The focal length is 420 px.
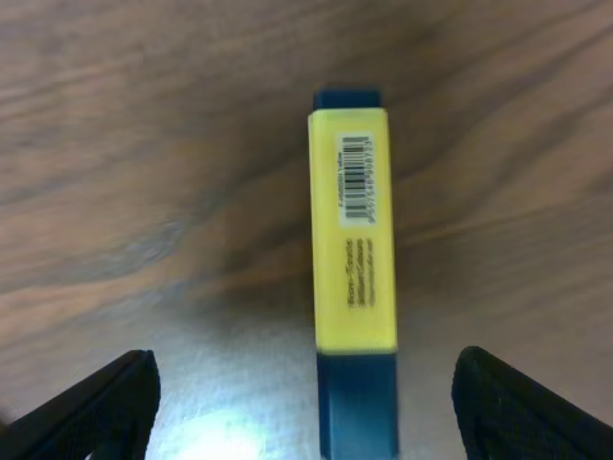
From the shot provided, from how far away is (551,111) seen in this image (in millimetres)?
142

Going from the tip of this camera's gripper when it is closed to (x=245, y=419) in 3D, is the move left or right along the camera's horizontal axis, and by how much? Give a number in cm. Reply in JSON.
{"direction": "left", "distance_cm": 1.9}

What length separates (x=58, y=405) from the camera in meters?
0.066

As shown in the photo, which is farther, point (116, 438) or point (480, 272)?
point (480, 272)

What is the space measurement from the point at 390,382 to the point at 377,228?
0.044 meters

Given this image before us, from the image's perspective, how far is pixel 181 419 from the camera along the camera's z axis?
13.7cm

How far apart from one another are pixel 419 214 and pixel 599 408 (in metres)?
0.087

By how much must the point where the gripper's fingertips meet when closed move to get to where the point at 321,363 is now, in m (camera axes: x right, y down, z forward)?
(0.005, 0.004, 0.025)

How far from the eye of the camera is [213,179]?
14.1cm

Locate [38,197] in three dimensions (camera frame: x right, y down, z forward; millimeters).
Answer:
(-92, -11, 141)

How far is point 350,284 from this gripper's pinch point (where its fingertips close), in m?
0.033

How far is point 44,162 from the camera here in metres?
0.142

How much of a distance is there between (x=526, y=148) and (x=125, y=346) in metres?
0.152

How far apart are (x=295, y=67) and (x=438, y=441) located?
135 mm

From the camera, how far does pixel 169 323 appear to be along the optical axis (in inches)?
5.46

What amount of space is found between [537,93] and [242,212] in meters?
0.110

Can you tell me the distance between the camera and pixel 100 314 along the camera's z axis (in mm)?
139

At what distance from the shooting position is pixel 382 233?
4.74 inches

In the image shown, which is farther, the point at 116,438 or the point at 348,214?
the point at 348,214

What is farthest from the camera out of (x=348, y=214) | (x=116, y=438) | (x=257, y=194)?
(x=257, y=194)

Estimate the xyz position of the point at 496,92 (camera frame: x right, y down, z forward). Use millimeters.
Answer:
(66, -47, 143)

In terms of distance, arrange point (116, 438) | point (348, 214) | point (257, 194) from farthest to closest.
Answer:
1. point (257, 194)
2. point (348, 214)
3. point (116, 438)

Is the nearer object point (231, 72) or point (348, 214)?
point (348, 214)

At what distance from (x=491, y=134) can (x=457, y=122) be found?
0.040ft

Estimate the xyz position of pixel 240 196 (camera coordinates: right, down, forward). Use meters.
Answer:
(-0.022, -0.012, 0.141)

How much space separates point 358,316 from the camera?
0.118 meters

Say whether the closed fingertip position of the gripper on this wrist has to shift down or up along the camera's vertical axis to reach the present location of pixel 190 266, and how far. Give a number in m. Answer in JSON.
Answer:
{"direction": "up", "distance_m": 0.022}
